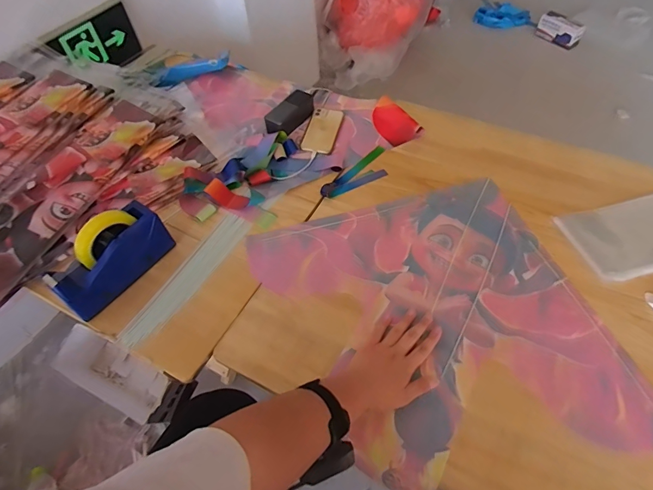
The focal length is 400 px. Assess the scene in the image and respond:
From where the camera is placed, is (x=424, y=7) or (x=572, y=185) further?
(x=424, y=7)

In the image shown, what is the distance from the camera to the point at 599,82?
1.859 meters

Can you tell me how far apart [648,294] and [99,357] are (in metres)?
0.968

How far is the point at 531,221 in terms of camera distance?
0.772 meters

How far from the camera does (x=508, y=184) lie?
2.690 ft

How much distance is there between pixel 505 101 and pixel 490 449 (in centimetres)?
184.6

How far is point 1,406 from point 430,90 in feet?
6.595

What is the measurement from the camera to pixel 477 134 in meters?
0.900

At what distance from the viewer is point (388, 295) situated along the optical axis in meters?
0.702

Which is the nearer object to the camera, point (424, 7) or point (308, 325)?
point (308, 325)

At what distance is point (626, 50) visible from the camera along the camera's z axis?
1889 millimetres

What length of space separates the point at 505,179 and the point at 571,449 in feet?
1.631

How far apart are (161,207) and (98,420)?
0.671 metres

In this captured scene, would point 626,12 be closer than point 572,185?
No

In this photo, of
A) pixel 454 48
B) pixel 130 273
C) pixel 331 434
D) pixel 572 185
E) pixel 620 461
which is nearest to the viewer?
pixel 331 434

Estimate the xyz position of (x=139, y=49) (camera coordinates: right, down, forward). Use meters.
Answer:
(-0.546, -0.570, 1.179)

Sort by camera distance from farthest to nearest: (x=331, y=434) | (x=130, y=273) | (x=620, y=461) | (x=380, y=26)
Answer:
(x=380, y=26)
(x=130, y=273)
(x=620, y=461)
(x=331, y=434)

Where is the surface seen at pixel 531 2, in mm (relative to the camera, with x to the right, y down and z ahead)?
(1136, -1340, 2238)

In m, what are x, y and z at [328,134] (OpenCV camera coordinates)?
(0.006, -0.256, 0.939)

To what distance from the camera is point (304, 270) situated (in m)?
0.732

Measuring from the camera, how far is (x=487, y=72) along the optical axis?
6.657ft

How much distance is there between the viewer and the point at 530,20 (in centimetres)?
211.9

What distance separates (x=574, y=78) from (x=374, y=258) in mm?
1791
